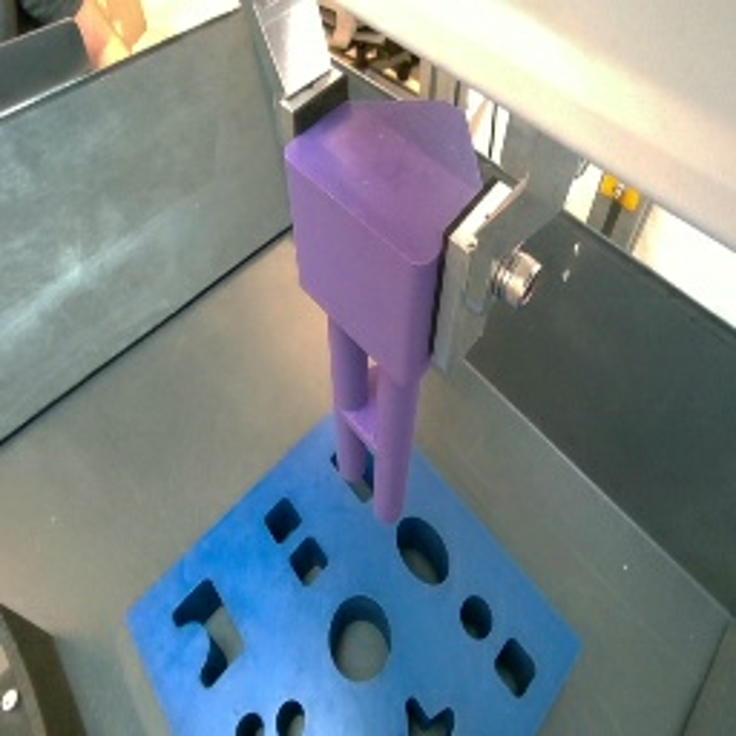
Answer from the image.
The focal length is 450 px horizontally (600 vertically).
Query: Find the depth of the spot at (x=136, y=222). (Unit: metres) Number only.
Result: 0.477
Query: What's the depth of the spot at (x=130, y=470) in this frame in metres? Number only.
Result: 0.413
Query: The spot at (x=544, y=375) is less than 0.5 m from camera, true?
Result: Yes.
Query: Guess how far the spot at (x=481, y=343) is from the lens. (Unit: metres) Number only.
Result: 0.437
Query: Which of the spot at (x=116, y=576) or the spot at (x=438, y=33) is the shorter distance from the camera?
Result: spot at (x=438, y=33)
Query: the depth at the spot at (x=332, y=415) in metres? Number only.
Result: 0.377
